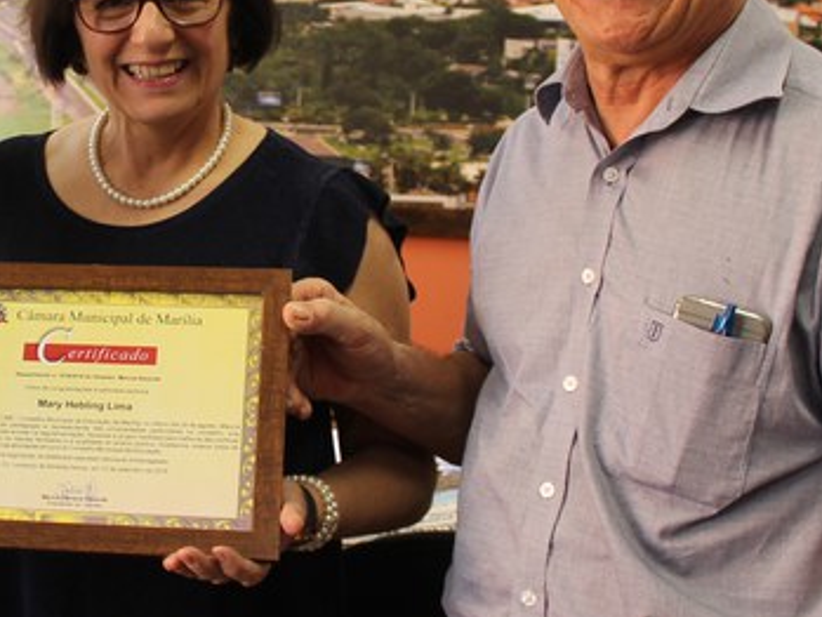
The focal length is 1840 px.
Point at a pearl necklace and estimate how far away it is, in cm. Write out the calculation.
Location: (170, 191)
Edge pixels: (93, 173), (222, 161)
Size in pixels = √((222 − 93)² + (173 − 161)²) = 130 px
Physical size ≈ 10.0 cm
Distance = focal length × physical size / size in pixels = 1840 × 10.0 / 130 = 141.5 cm
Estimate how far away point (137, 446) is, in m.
1.309
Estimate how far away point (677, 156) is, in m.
1.229
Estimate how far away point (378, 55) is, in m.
3.231
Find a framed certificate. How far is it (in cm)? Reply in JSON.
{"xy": [90, 408], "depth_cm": 132.7}
